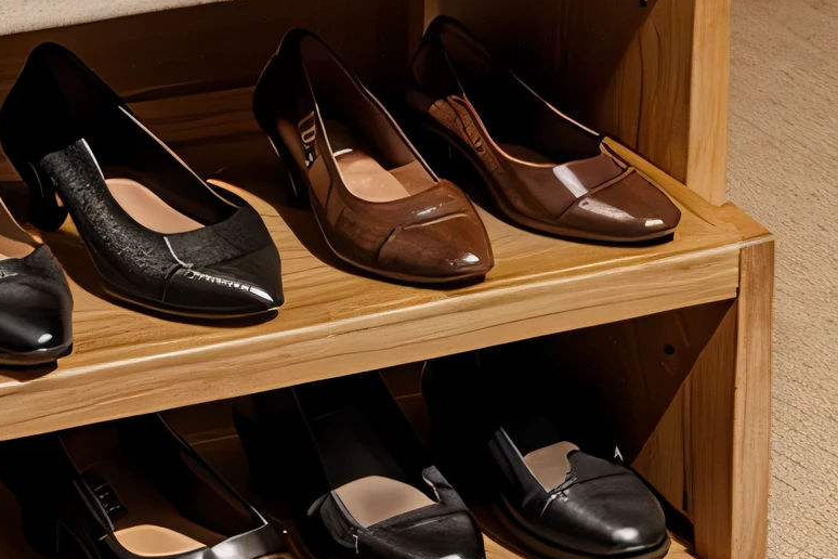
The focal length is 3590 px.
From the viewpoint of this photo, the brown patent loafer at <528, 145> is 1.83 metres away.
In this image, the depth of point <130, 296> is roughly 1.72 metres.
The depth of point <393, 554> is 1.79 metres.
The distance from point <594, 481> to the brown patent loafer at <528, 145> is 0.17 metres.
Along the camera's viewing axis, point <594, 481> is 1.83 metres out.
